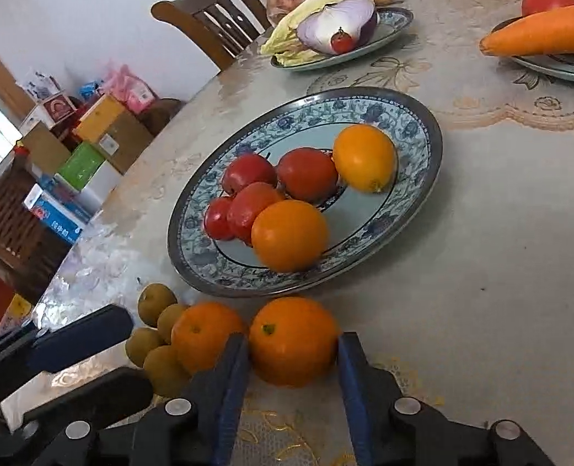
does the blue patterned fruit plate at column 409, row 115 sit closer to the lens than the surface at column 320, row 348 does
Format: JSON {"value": false}
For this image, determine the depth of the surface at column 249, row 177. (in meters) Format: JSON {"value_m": 0.191}
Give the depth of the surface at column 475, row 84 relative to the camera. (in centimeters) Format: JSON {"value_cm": 20.5}
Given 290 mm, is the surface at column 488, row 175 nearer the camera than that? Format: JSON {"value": true}
